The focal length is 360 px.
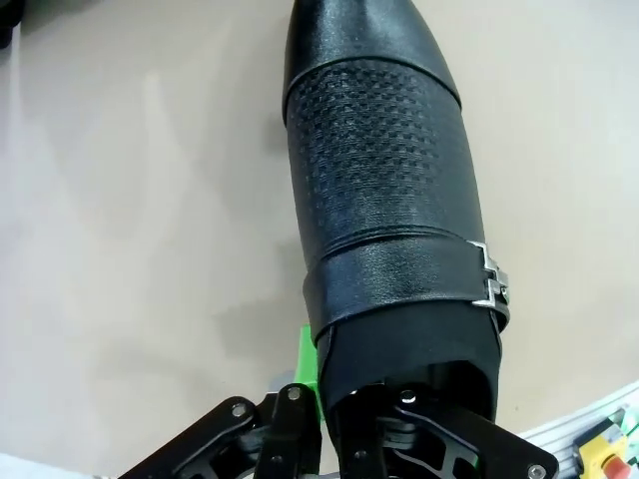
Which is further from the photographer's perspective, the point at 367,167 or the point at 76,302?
the point at 76,302

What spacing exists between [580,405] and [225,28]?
1.202 ft

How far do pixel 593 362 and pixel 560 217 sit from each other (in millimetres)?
127

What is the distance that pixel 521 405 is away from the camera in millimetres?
218

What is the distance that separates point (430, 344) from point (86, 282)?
0.205m

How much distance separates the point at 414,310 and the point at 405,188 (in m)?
0.041

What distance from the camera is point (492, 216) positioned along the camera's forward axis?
18.9cm

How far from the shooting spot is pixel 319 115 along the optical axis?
0.424 ft

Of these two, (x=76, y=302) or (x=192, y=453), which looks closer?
(x=192, y=453)

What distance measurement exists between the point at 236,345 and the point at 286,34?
17.6cm

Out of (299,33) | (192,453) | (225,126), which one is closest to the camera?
(192,453)

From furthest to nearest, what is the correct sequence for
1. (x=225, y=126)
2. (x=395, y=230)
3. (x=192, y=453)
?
(x=225, y=126), (x=395, y=230), (x=192, y=453)

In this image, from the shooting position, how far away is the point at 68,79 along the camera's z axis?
0.168 meters

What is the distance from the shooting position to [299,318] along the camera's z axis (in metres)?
0.201

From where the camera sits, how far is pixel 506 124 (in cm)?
17.8

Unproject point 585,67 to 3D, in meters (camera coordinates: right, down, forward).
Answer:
(0.170, -0.114, 0.168)

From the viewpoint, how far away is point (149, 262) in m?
0.193

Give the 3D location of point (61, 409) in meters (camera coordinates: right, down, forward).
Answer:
(-0.211, 0.134, 0.219)

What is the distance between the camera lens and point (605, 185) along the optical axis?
18.5cm

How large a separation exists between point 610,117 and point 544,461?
0.725 feet

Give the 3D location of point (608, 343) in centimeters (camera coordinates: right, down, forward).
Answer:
(22.2, 7.7, 21.0)

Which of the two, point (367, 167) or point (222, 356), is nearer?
point (367, 167)

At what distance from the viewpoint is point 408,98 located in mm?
127
